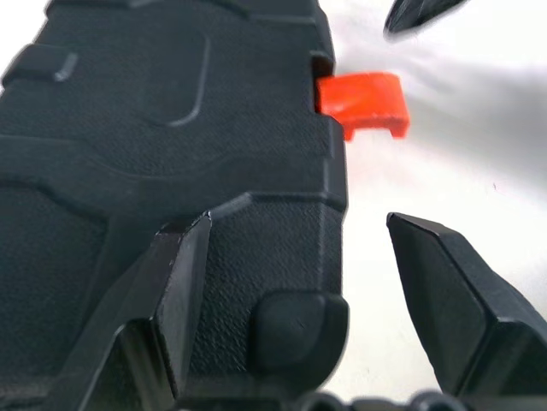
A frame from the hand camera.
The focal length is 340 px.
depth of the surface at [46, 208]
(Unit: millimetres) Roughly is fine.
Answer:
105
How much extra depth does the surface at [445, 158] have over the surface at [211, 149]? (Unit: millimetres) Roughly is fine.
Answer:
72
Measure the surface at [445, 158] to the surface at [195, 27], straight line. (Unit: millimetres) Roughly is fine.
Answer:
148
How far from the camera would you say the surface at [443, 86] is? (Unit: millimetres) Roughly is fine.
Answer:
222
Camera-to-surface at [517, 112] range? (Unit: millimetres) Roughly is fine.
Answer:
220
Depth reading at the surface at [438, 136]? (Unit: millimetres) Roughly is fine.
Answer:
198
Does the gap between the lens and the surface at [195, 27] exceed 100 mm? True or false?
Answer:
True.
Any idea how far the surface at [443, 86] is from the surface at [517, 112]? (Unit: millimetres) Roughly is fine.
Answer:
51
